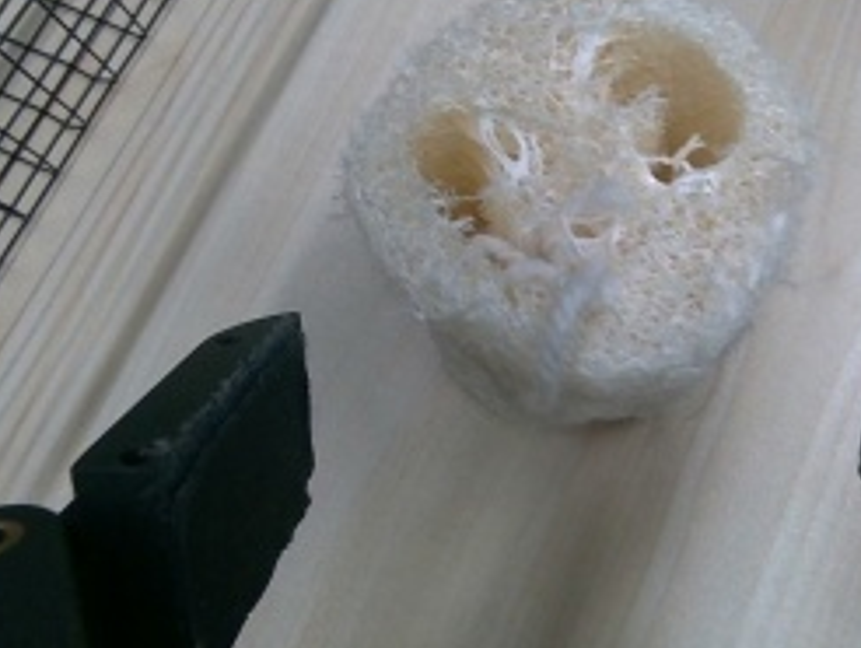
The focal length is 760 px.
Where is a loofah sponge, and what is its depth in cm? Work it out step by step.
Pixel: (579, 152)
Endpoints: (413, 305), (779, 72)
Span in pixels = √((779 − 413)² + (305 − 72)²) = 434 px
Physical span ≈ 5.8 cm
Depth = focal length × physical span / span in pixels = 760 × 5.8 / 434 = 10.2 cm
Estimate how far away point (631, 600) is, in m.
0.160
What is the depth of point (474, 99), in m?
0.103
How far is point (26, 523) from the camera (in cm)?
6.5
